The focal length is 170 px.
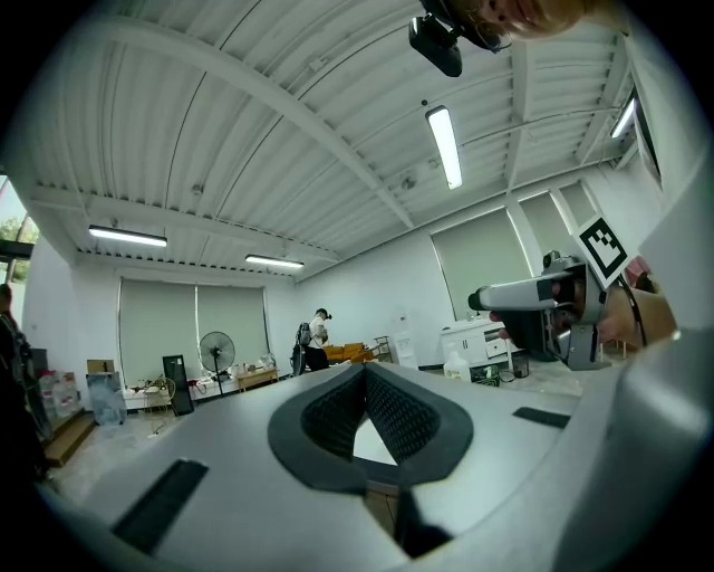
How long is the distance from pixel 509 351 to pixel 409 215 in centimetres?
273.3

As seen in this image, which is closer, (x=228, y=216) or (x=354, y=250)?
(x=228, y=216)

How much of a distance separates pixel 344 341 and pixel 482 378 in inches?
119.06

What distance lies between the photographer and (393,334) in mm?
3362

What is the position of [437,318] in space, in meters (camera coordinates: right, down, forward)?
(1.491, 0.660, 2.936)

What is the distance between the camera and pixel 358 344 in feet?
11.64

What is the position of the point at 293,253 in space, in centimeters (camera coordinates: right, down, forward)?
(-134.4, -64.3, 336.2)

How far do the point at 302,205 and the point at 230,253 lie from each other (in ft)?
6.30

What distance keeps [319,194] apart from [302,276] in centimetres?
310.5

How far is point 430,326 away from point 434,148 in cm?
283.7

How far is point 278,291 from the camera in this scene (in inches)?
177.81

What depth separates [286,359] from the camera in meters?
4.10

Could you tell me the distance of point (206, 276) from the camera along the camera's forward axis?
9.891 ft

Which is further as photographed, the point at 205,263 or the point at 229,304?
the point at 229,304

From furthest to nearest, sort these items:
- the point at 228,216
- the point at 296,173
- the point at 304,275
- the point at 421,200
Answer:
the point at 304,275, the point at 421,200, the point at 228,216, the point at 296,173

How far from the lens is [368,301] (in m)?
3.72

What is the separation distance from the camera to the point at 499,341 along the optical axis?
1903mm

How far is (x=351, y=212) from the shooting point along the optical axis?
2.56m

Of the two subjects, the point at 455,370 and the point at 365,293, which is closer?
the point at 455,370

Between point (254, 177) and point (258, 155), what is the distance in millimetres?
284

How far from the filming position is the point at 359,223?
2.93 meters

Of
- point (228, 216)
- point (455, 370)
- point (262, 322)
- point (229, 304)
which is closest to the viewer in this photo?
point (455, 370)

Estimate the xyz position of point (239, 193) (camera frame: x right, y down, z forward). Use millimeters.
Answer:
(-1425, -1079, 1627)
